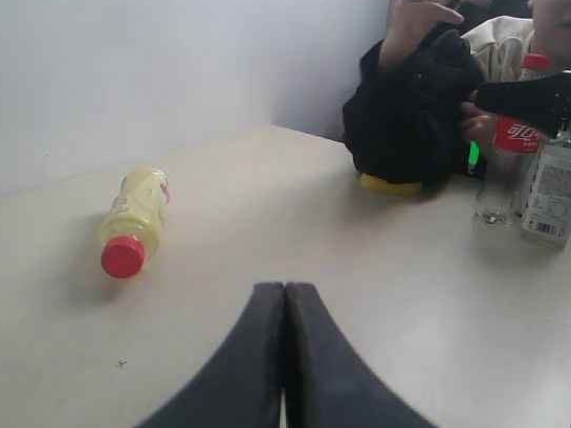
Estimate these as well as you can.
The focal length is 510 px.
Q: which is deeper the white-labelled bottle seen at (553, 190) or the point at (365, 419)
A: the white-labelled bottle seen at (553, 190)
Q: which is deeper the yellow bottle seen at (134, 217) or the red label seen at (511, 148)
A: the red label
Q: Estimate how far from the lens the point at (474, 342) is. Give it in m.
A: 0.492 m
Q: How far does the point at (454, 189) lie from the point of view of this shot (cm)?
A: 85.7 cm
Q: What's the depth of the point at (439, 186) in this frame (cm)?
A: 86.2 cm
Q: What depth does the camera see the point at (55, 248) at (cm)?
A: 59.6 cm
